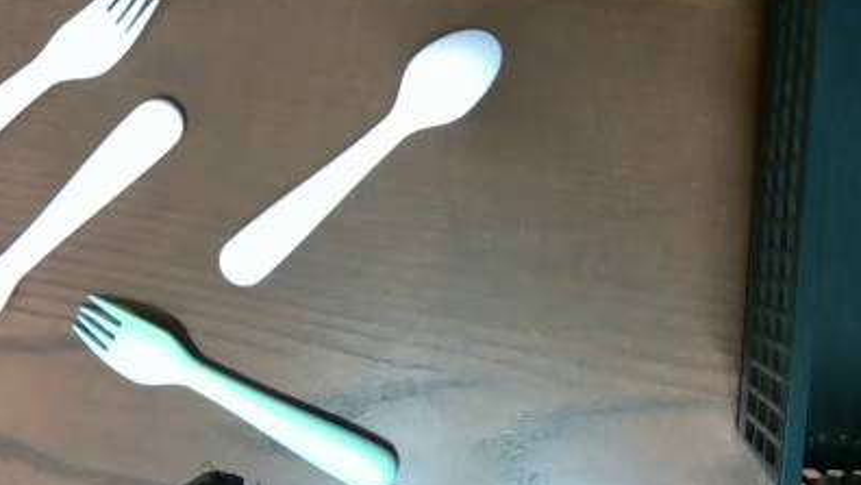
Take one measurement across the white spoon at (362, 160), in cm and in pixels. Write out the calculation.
Actual size ≈ 15.8 cm
Edges: (239, 283), (489, 35)
Size in pixels = √((489 − 239)² + (283 − 35)²) = 352 px
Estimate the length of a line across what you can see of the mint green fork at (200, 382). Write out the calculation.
Actual size ≈ 15.8 cm
Edges: (77, 317), (390, 483)
Size in pixels = √((390 − 77)² + (483 − 317)²) = 354 px
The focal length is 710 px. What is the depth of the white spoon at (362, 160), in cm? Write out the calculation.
Depth = focal length × actual size / size in pixels = 710 × 15.8 / 352 = 31.9 cm
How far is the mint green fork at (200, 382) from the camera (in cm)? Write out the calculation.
Depth = focal length × actual size / size in pixels = 710 × 15.8 / 354 = 31.7 cm
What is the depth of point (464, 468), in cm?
32.6
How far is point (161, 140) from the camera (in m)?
0.312
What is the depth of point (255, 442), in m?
0.321
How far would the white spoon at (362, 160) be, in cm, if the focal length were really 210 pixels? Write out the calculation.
Depth = focal length × actual size / size in pixels = 210 × 15.8 / 352 = 9.4 cm
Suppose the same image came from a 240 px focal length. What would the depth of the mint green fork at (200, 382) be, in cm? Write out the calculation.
Depth = focal length × actual size / size in pixels = 240 × 15.8 / 354 = 10.7 cm
